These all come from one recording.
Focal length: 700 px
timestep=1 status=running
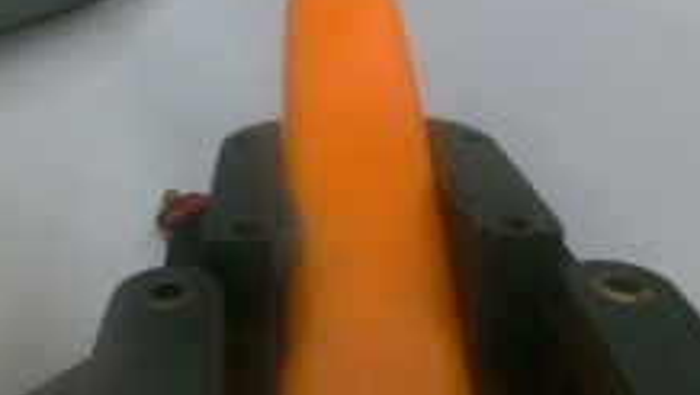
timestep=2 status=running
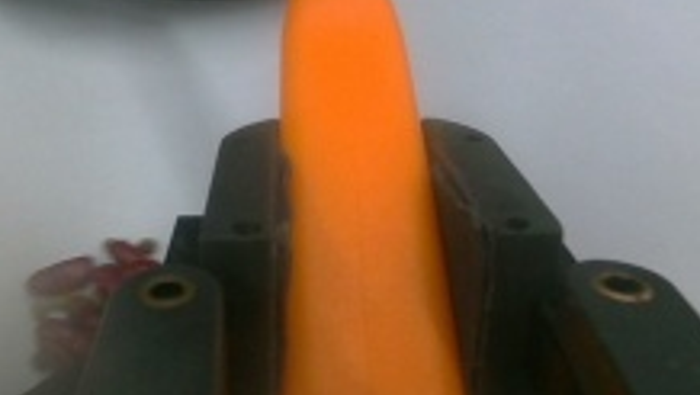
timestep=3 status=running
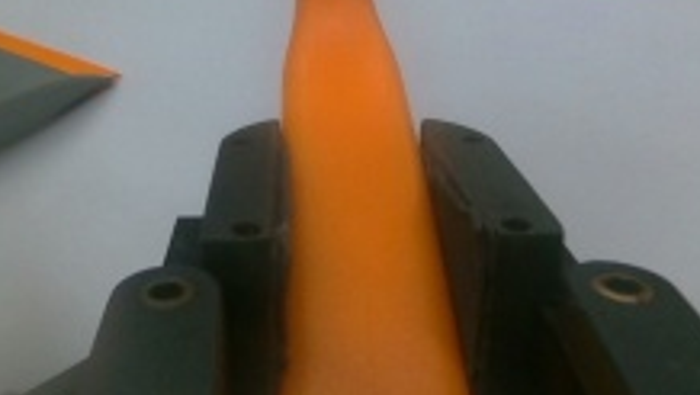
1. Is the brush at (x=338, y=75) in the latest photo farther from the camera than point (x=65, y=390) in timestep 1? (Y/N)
Y
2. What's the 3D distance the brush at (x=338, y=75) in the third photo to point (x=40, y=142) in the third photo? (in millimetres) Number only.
209
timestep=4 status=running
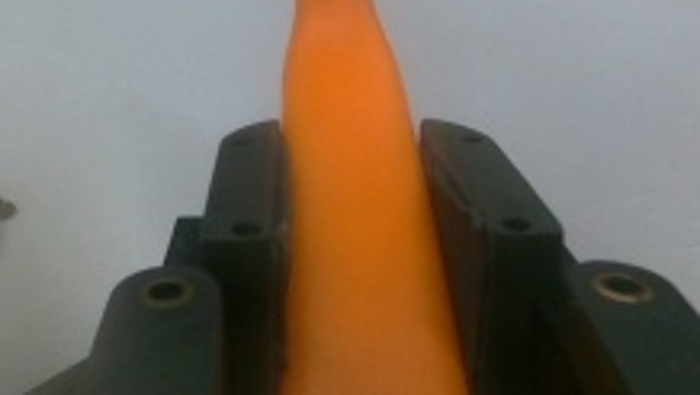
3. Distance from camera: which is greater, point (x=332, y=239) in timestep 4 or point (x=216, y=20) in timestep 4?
point (x=216, y=20) in timestep 4
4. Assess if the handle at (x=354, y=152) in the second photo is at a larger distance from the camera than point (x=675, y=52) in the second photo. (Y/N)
N
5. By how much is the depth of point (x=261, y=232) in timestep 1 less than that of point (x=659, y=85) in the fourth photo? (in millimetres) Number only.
173
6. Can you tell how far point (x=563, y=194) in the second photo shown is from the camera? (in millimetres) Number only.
207
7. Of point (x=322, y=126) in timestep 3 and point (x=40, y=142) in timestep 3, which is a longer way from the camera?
point (x=40, y=142) in timestep 3
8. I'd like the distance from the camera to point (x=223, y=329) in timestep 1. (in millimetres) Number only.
66
